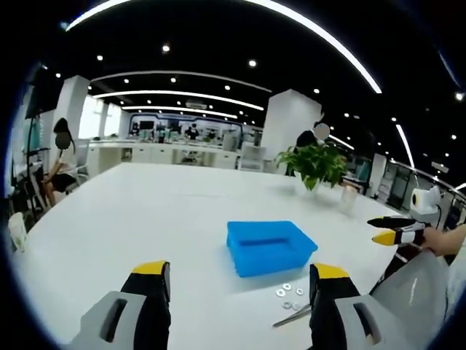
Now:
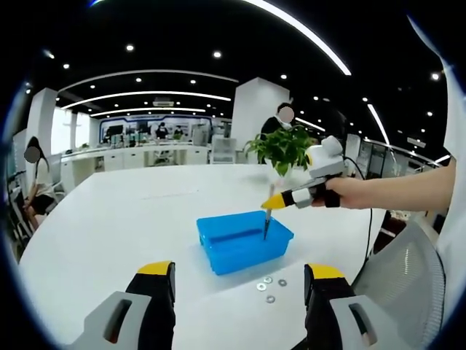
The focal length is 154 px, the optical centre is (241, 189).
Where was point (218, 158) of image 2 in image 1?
[245, 165]
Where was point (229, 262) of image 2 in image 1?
[255, 265]
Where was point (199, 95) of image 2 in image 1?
[232, 101]
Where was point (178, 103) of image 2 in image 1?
[210, 106]
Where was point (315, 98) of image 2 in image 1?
[346, 114]
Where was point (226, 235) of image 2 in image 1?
[253, 241]
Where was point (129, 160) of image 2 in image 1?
[158, 155]
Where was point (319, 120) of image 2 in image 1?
[348, 138]
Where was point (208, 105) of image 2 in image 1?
[241, 112]
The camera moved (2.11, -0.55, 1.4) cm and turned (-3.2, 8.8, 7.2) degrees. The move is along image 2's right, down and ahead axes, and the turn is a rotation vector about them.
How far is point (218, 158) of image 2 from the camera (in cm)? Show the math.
Same point in image 1: (245, 165)
Lens distortion: small
Without the rotation = (245, 165) rotated by (3.2, -8.8, -7.2) degrees = (218, 157)
Shift in y = 157 - 158 = -1 px, too small to triangulate
Estimated depth ≈ 300.8 cm
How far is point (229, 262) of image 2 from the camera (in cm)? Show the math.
Same point in image 1: (255, 265)
Lens distortion: too large to triangulate
Estimated depth ≈ 22.9 cm
